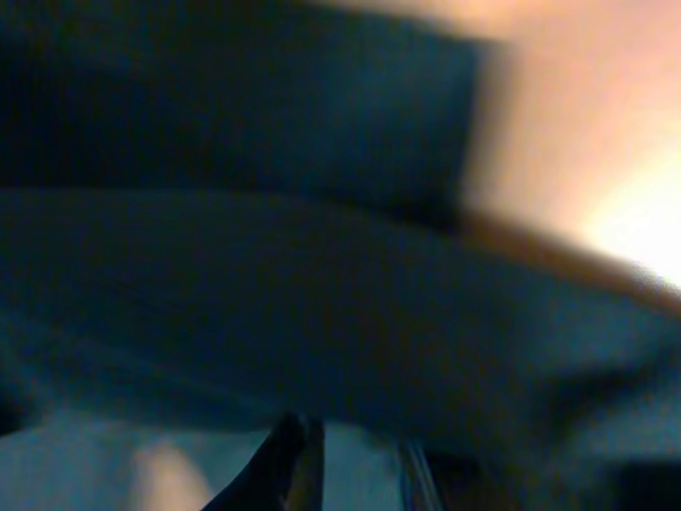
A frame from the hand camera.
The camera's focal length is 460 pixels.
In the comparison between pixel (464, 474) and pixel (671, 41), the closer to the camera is pixel (464, 474).
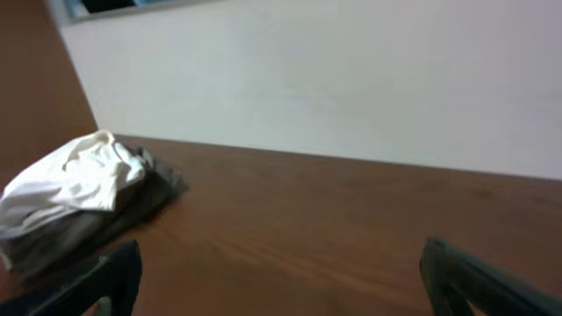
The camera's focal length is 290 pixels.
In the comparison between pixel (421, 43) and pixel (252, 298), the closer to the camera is pixel (252, 298).
